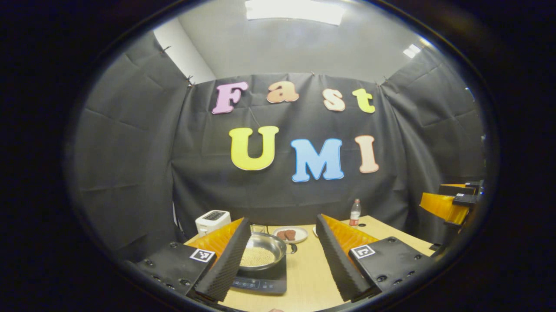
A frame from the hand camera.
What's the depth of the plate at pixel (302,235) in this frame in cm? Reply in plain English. The distance between the lens and the plate at pixel (302,235) is 56.0 cm.
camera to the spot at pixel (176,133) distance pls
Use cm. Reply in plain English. The z-distance from the camera to the spot at pixel (176,133) is 75.0 cm.
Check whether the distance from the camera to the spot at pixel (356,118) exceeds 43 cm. yes
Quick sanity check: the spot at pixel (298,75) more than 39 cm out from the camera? yes
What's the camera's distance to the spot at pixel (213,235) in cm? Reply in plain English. From the viewpoint of this photo, the spot at pixel (213,235) is 8.8 cm away.
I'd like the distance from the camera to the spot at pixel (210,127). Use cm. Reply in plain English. The scene depth at the spot at pixel (210,127) is 78.4 cm.
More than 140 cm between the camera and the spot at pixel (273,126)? no
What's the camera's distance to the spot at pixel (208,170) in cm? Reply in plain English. The depth of the spot at pixel (208,170) is 76.9 cm.
